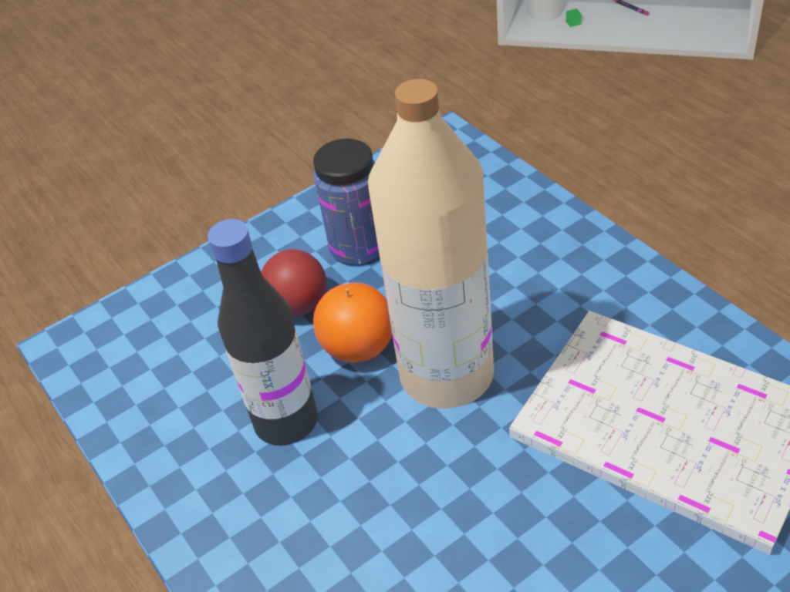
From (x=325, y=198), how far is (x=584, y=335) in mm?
283

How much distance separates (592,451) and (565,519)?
2.51 inches

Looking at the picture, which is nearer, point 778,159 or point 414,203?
point 414,203

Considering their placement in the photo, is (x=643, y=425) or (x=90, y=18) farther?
(x=90, y=18)

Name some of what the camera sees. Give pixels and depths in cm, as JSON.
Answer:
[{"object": "ball", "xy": [296, 279], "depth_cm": 94.0}]

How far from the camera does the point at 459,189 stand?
0.722m

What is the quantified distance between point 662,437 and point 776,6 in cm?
194.5

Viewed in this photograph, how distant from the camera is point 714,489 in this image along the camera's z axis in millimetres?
788

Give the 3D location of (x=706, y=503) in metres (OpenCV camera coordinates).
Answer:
(0.246, 0.164, 0.779)

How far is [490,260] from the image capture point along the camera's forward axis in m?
1.013

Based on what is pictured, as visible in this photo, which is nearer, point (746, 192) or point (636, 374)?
point (636, 374)

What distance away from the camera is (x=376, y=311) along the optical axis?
897 millimetres

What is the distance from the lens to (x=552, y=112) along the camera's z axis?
2.232 meters

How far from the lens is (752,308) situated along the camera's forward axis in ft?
5.801

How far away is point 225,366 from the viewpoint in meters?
0.951

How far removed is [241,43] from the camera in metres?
2.578

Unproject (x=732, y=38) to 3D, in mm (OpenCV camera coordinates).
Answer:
(797, -608, 2330)

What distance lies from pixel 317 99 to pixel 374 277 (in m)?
1.437
